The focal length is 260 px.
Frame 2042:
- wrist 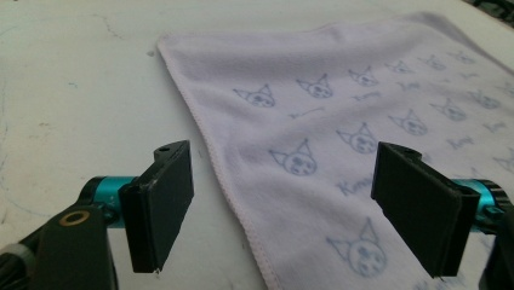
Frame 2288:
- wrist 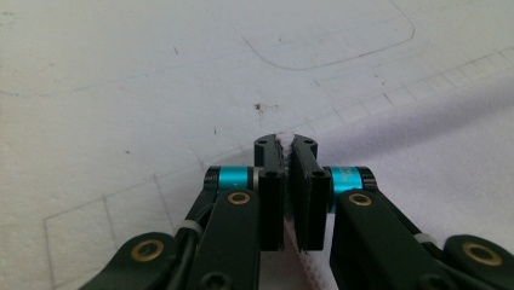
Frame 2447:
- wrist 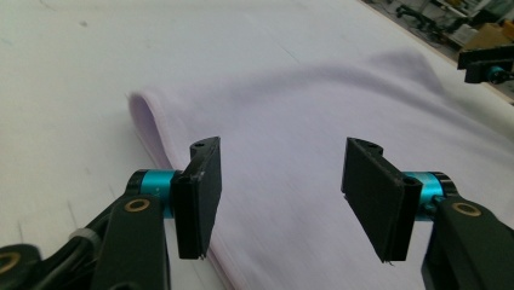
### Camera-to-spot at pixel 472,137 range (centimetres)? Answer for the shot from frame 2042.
That's 21.3 cm.

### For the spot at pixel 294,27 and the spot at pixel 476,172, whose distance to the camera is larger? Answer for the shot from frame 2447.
The spot at pixel 294,27.

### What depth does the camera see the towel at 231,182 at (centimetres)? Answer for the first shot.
It's roughly 14.5 cm from the lens.

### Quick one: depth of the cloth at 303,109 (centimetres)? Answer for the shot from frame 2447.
It's about 24.3 cm away.

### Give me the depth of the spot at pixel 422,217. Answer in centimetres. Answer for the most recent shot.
Around 7.5 cm.

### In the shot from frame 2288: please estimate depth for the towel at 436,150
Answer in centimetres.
15.1 cm, roughly.

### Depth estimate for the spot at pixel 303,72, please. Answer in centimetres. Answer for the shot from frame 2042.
The camera is 22.4 cm from the spot at pixel 303,72.

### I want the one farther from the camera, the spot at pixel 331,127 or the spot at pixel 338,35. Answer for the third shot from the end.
Looks like the spot at pixel 338,35.

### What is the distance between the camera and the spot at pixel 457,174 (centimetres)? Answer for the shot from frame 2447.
The spot at pixel 457,174 sits about 24.7 cm away.

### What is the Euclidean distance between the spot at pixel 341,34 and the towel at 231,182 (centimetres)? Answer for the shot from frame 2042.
Around 22.1 cm.

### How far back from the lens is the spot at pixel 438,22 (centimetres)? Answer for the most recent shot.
Somewhere near 300.3 cm.

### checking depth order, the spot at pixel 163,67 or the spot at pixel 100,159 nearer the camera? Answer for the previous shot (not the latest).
I'd say the spot at pixel 100,159.

